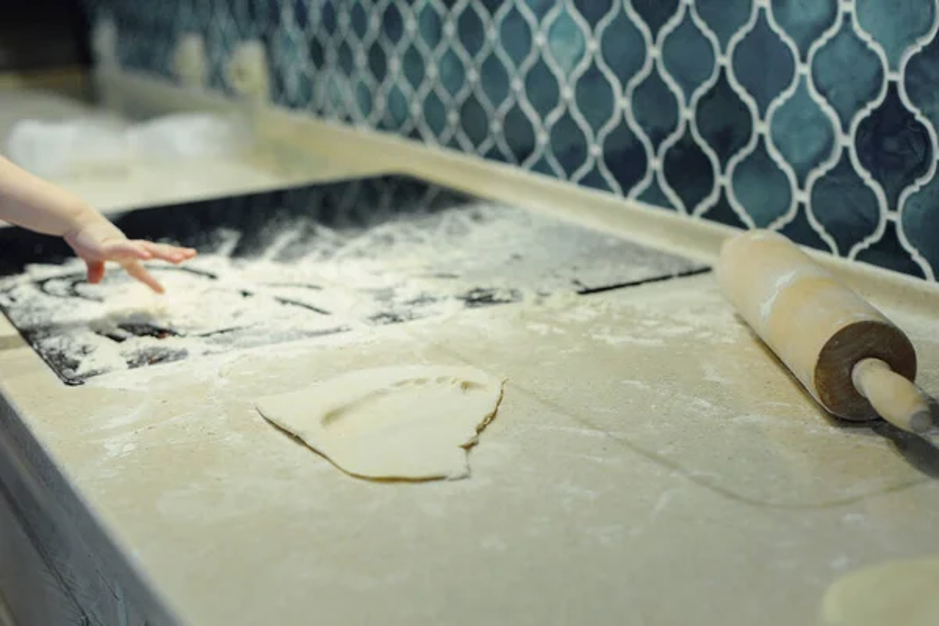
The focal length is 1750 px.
Query: What is the maximum extent of the dough scrap at (393, 418), in cm?
Result: 13.3 centimeters
Query: For the blue-green tile at (894, 146) and the wooden rolling pin handle at (892, 396), whose distance to the camera is larger?
Result: the blue-green tile
